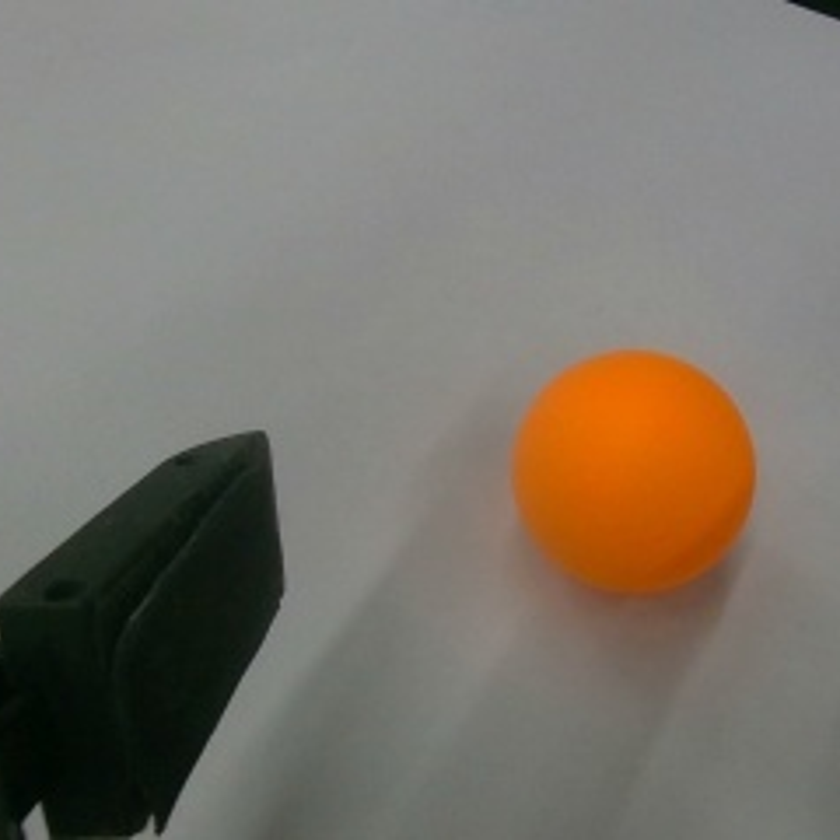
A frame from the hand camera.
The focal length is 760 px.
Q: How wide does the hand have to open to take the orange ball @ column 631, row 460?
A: 3.7 cm
